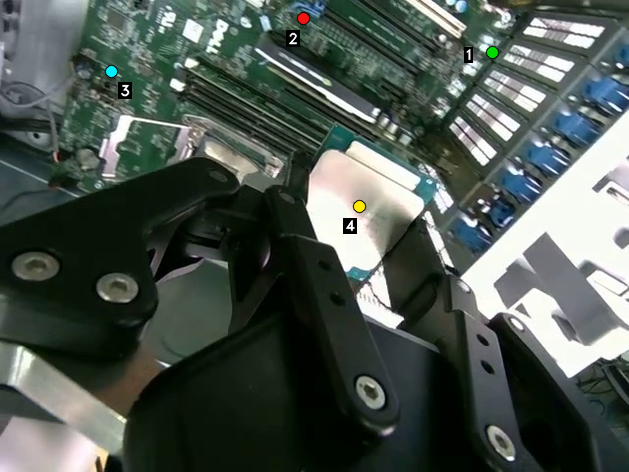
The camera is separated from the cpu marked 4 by 0.14 m.
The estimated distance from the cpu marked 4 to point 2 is 0.21 m.
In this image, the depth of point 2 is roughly 0.29 m.
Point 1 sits 0.30 m from the camera.
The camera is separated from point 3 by 0.31 m.
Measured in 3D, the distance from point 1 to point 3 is 0.30 m.
